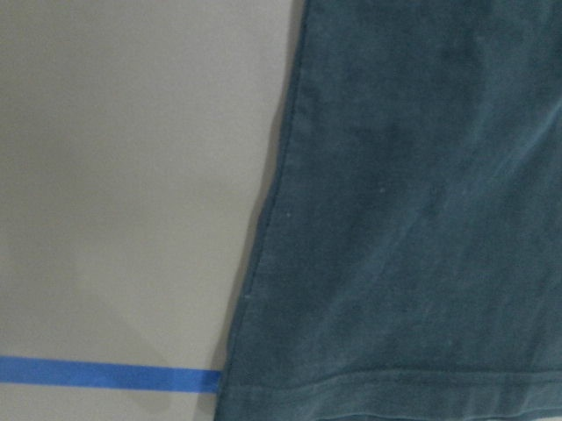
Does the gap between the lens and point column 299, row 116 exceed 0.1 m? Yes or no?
Yes.

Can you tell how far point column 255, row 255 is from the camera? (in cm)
14.7 cm.

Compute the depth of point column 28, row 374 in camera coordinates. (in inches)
5.4 in.

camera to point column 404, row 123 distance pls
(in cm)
14.9 cm.

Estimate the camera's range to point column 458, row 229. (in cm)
16.8 cm.

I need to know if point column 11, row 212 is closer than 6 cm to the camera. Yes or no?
No.

